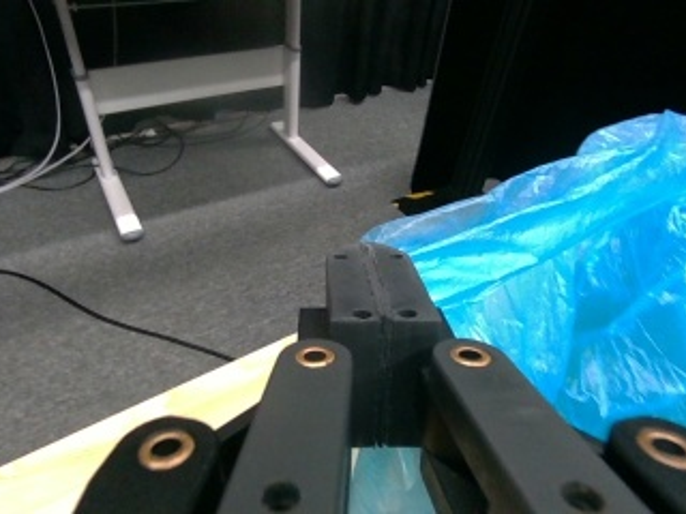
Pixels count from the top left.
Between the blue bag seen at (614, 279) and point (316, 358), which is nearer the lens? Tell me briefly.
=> Going with point (316, 358).
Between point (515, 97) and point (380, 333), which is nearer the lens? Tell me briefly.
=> Going with point (380, 333).
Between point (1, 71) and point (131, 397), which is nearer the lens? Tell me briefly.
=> Going with point (131, 397).
